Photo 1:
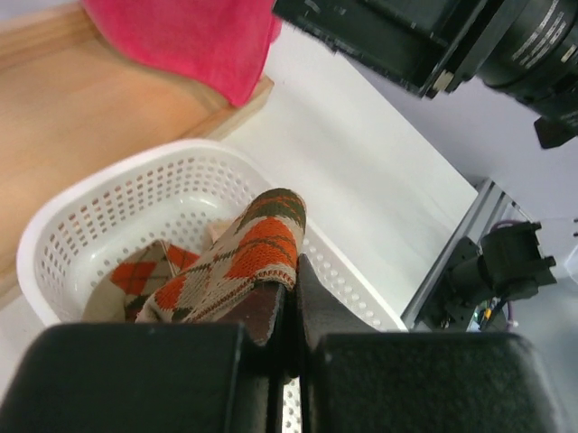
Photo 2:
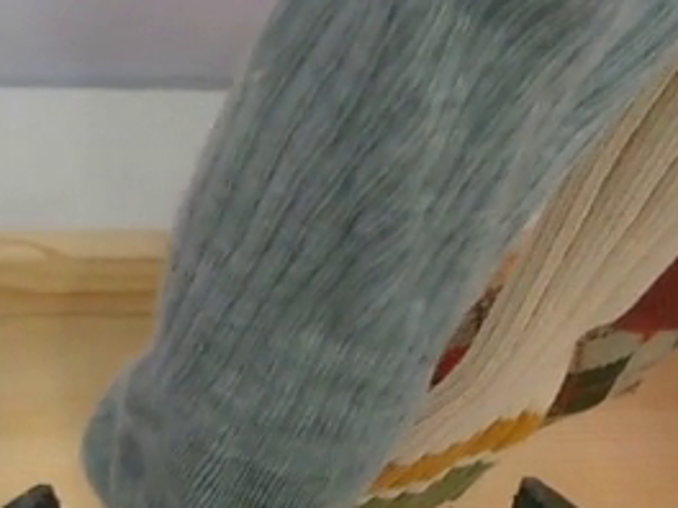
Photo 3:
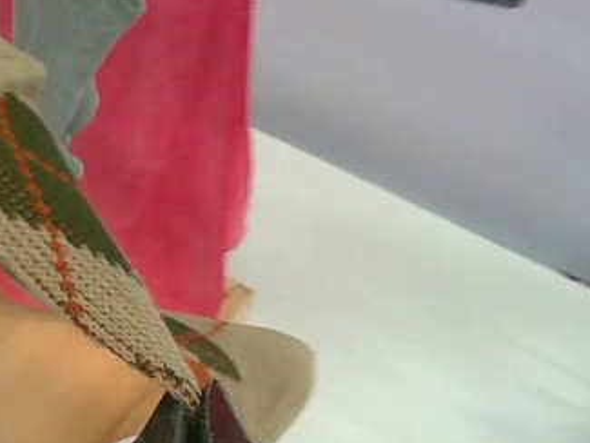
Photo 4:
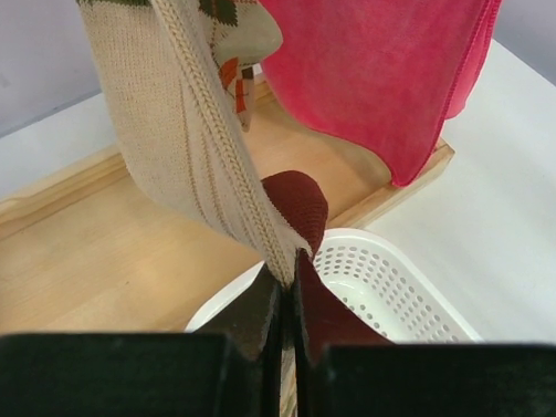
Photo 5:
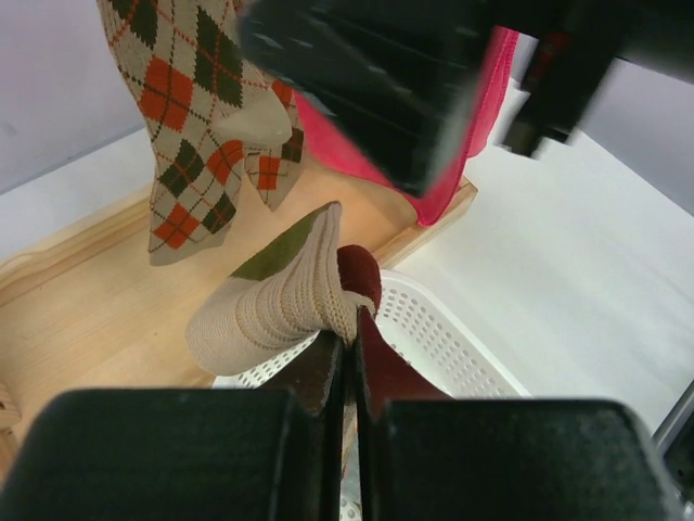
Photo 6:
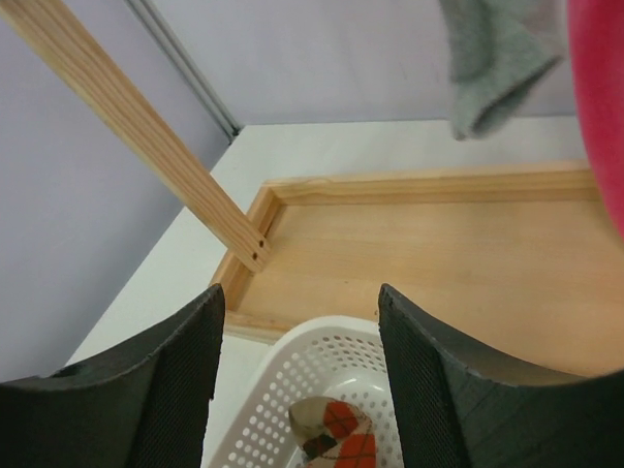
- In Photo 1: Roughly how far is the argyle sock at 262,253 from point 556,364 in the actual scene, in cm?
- Roughly 65.3 centimetres in a straight line.
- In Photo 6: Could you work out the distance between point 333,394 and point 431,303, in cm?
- Roughly 14.1 centimetres in a straight line.
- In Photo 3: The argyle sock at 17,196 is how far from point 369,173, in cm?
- It's about 79.2 centimetres.
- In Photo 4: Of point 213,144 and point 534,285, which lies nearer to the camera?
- Should be point 213,144.
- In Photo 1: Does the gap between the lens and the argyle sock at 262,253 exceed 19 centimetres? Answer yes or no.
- No
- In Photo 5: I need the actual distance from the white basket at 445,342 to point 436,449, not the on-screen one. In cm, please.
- The distance is about 41.3 centimetres.
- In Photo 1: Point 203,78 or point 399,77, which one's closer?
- Closer: point 399,77
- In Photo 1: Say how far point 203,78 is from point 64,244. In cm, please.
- I'd say 29.0 centimetres.
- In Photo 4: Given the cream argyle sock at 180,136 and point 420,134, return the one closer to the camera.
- I'd say the cream argyle sock at 180,136.
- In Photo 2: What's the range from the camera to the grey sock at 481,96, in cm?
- Close to 12.7 centimetres.
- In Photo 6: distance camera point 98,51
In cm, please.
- 37.5 centimetres from the camera.
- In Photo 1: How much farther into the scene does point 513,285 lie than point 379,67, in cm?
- About 26.8 centimetres further away.
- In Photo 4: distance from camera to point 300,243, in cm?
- Roughly 14.2 centimetres from the viewpoint.
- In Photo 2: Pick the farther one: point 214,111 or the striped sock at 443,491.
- Point 214,111 is farther.
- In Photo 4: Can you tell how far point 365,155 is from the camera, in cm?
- Somewhere near 56.4 centimetres.
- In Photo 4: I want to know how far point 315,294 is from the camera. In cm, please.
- 10.6 centimetres or so.
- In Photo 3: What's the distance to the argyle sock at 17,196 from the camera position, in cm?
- Somewhere near 13.3 centimetres.
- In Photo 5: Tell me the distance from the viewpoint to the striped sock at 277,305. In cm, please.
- I'd estimate 13.6 centimetres.
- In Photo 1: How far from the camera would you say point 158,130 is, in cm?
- About 45.6 centimetres from the camera.
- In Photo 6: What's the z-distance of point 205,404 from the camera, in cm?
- Its depth is about 11.8 centimetres.
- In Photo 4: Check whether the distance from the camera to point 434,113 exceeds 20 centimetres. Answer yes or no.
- Yes
